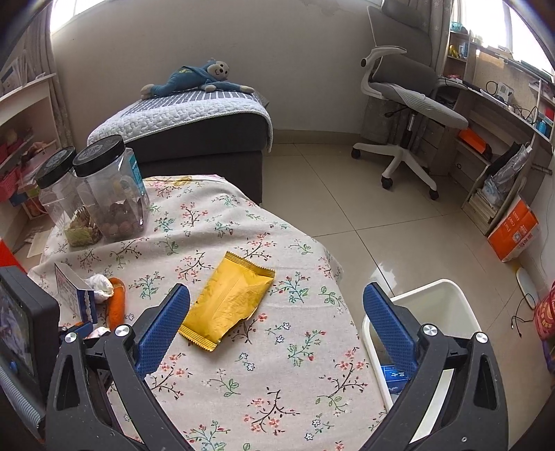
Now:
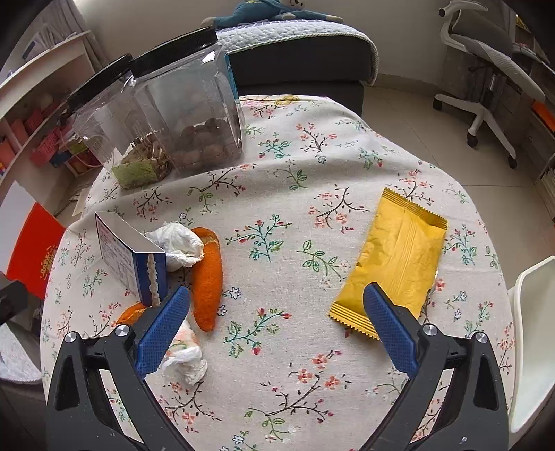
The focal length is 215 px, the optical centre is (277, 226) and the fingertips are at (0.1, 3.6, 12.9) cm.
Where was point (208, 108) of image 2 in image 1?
[124, 193]
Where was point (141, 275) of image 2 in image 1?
[81, 303]
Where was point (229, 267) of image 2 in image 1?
[129, 302]
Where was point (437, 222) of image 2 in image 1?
[265, 272]
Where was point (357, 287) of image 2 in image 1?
[193, 315]
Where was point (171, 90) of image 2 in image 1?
[101, 179]
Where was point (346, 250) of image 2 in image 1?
[193, 293]
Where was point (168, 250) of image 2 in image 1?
[95, 289]
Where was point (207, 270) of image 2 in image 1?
[115, 302]
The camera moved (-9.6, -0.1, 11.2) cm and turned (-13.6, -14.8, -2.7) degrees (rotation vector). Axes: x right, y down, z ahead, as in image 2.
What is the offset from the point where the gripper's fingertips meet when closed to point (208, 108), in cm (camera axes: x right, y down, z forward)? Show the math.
In image 1: (124, 193)
Lens distortion: too large to triangulate
Estimated depth ≈ 17.8 cm
Right of the camera ≈ -6.7 cm
Down from the camera ≈ -11.5 cm
Offset = (right, down, depth) − fingertips = (-6.7, -11.5, 17.8) − (0.1, 3.6, 12.9) = (-6.8, -15.1, 4.9) cm
Would the fingertips close on that exact spot? no
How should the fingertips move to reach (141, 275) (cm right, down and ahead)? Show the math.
In image 1: (81, 303)
Lens distortion: too large to triangulate
Estimated depth ≈ 13.5 cm
Right of the camera ≈ -10.3 cm
Down from the camera ≈ 3.7 cm
Offset = (right, down, depth) − fingertips = (-10.3, 3.7, 13.5) − (0.1, 3.6, 12.9) = (-10.4, 0.1, 0.6) cm
Would the fingertips close on that exact spot? no
